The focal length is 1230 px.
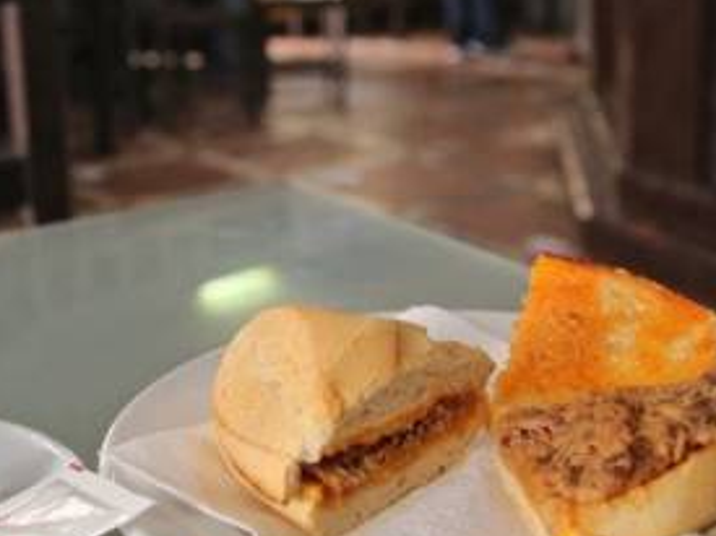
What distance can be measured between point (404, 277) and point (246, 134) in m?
4.44

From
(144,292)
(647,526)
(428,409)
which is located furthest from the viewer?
(144,292)

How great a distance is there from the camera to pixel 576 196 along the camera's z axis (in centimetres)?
381

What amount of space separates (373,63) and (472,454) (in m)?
7.15

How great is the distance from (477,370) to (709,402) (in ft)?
0.39

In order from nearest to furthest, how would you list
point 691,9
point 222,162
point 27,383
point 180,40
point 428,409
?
point 428,409 → point 27,383 → point 691,9 → point 222,162 → point 180,40

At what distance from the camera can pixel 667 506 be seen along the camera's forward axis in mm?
541

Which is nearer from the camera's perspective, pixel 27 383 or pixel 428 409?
pixel 428 409

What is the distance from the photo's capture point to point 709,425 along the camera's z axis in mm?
573

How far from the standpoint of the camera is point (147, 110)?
19.2ft

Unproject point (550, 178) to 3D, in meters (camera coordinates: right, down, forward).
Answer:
(0.68, -0.32, 4.45)

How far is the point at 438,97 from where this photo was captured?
246 inches

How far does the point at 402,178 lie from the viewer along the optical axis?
14.6ft

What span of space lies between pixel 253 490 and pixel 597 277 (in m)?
0.22

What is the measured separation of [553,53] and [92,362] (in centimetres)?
741

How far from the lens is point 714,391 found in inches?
23.8

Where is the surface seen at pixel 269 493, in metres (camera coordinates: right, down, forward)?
(-0.04, 0.10, 0.59)

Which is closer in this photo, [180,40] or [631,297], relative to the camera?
[631,297]

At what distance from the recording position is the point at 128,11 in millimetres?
5303

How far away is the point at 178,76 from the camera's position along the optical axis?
228 inches

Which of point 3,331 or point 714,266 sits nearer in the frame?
point 3,331

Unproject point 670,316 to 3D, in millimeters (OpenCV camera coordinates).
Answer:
(162, 24, 670)

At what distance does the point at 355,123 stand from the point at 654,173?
97.6 inches
